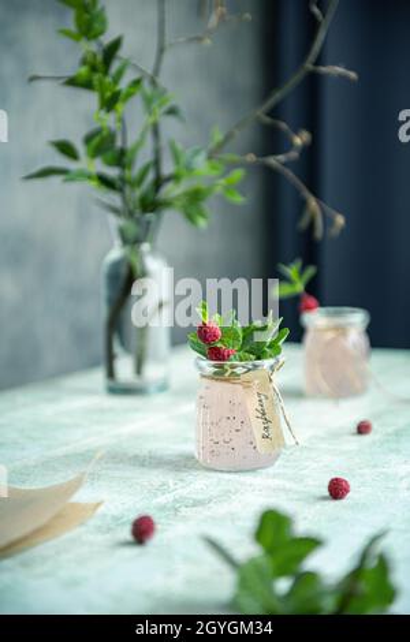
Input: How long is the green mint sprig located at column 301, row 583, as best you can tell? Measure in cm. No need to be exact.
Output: Probably 12 centimetres.
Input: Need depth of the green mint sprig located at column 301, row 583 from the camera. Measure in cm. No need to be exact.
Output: About 90 centimetres.
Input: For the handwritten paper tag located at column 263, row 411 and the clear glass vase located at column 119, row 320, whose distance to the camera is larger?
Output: The clear glass vase is the more distant one.
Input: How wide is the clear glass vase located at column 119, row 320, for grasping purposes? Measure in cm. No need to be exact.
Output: My estimate is 6 centimetres.
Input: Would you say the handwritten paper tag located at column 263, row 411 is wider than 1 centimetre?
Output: yes
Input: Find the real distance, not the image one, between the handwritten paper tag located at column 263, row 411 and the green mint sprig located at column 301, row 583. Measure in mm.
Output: I'd say 262 millimetres.
